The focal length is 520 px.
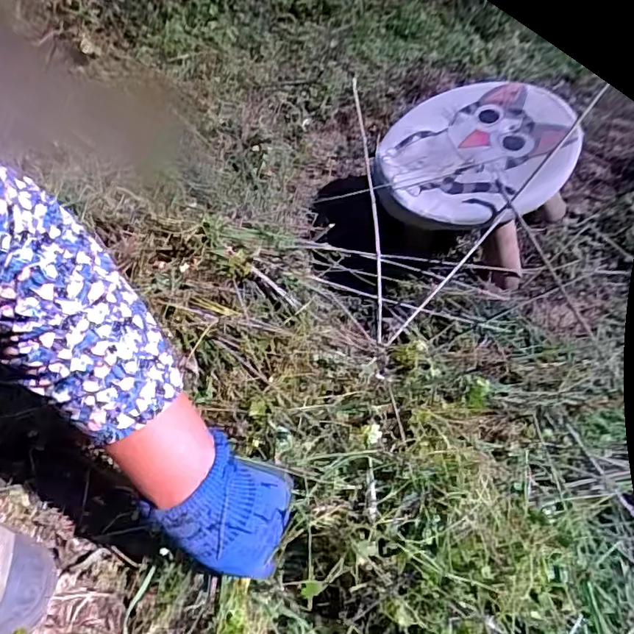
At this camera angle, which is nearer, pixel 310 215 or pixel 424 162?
pixel 424 162

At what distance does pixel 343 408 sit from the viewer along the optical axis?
49.5cm

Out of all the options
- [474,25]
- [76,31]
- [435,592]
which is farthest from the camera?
[474,25]

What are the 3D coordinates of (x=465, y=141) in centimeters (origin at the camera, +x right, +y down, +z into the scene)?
(19.8, -23.5, 70.0)

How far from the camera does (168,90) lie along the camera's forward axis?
3.327ft

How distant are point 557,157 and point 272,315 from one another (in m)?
0.391

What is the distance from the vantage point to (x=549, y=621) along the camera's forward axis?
41.7 cm

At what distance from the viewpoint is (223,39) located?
3.821ft

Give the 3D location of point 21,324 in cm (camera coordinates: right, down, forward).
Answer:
(-17.3, 0.5, 30.6)

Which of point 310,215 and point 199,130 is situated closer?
point 310,215

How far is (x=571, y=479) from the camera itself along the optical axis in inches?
19.51

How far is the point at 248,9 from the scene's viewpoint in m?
1.181

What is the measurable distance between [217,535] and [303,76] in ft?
3.190

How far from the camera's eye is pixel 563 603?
428 millimetres

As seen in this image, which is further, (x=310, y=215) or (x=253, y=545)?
(x=310, y=215)

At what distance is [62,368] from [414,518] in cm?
28.4

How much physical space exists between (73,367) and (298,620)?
0.302m

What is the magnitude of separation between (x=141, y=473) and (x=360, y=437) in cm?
18.3

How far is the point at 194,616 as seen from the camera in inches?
17.59

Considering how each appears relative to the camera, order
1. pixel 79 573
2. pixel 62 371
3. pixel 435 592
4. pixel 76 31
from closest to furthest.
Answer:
pixel 62 371
pixel 435 592
pixel 79 573
pixel 76 31

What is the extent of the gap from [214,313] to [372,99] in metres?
0.671

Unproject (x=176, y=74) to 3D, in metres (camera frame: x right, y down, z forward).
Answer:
(-0.290, -0.501, 1.081)

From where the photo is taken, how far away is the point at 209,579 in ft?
1.478
